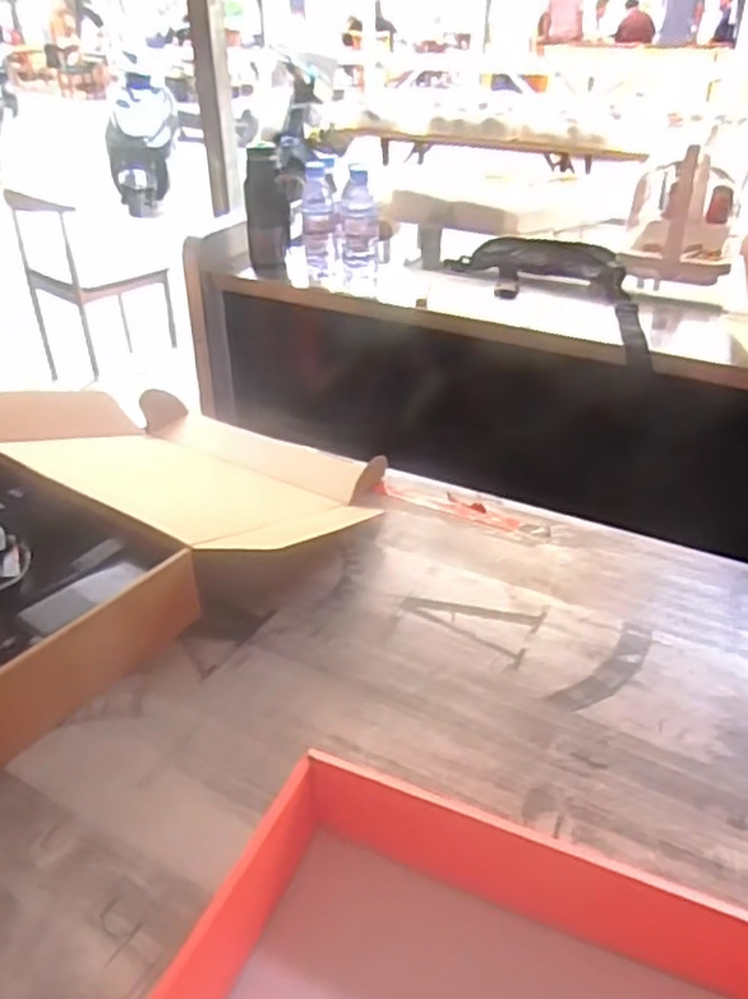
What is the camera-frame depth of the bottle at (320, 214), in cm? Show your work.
Opposite edges: (317, 160), (318, 283)
Real size across the view ≈ 21.8 cm
Size in the image = √((318 − 317)² + (283 − 160)²) = 123 px
Focal length ≈ 790 px
Distance from the camera = focal length × real size ÷ size in the image = 790 × 21.8 ÷ 123 = 140.0 cm
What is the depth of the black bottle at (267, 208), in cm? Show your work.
Opposite edges: (262, 143), (271, 273)
Real size across the view ≈ 24.6 cm
Size in the image = √((271 − 262)² + (273 − 143)²) = 130 px
Distance from the camera = focal length × real size ÷ size in the image = 790 × 24.6 ÷ 130 = 149.5 cm
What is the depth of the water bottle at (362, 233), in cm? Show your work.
Opposite edges: (359, 165), (358, 284)
Real size across the view ≈ 21.2 cm
Size in the image = √((359 − 358)² + (284 − 165)²) = 119 px
Distance from the camera = focal length × real size ÷ size in the image = 790 × 21.2 ÷ 119 = 140.7 cm
